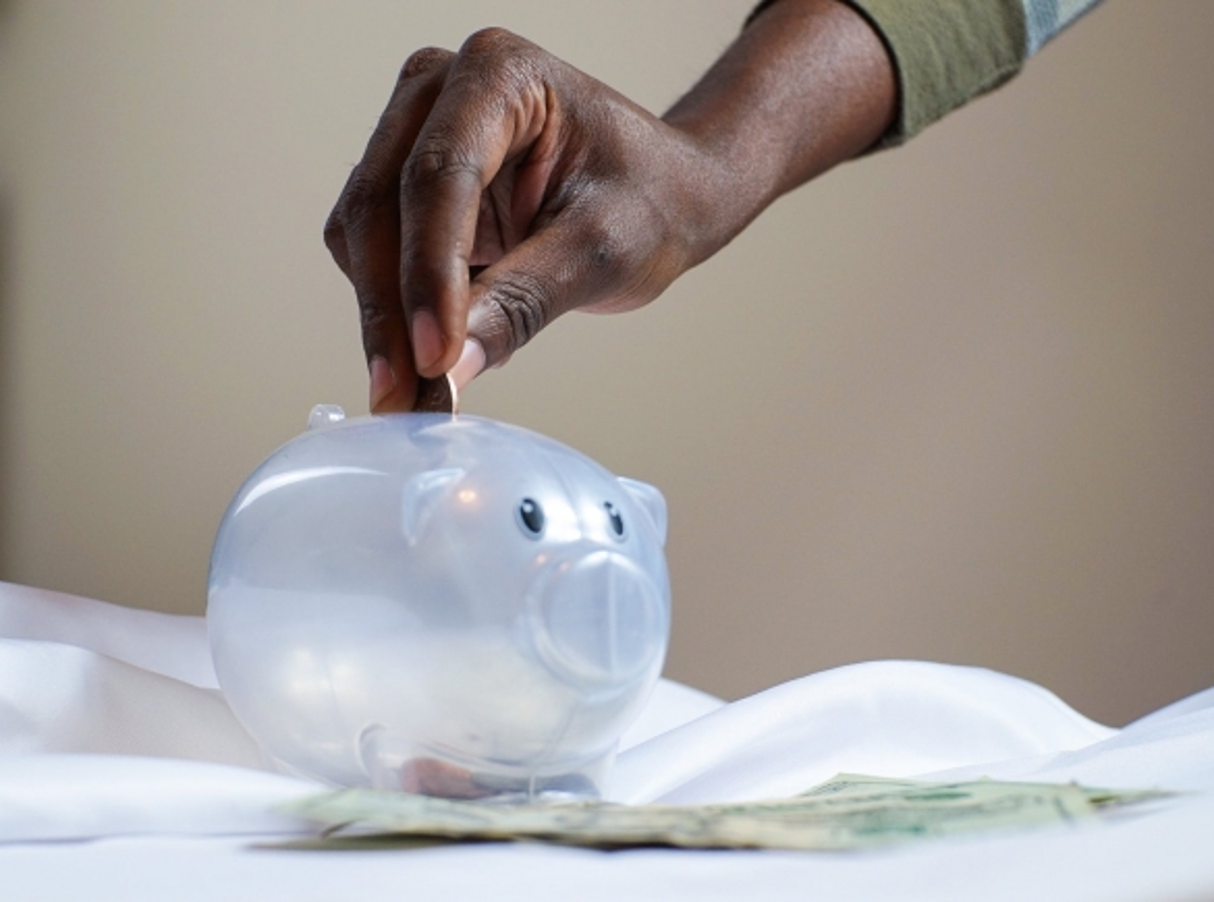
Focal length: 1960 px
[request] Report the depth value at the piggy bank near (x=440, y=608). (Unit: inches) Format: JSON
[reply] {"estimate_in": 18.4}
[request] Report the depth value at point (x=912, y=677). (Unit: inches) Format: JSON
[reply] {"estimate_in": 23.6}
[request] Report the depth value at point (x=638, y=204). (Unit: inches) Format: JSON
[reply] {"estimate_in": 27.0}
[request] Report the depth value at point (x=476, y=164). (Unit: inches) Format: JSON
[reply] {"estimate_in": 23.4}
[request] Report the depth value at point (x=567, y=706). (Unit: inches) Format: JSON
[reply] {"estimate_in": 18.8}
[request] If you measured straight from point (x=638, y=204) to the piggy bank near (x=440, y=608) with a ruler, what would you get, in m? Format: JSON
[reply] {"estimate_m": 0.256}
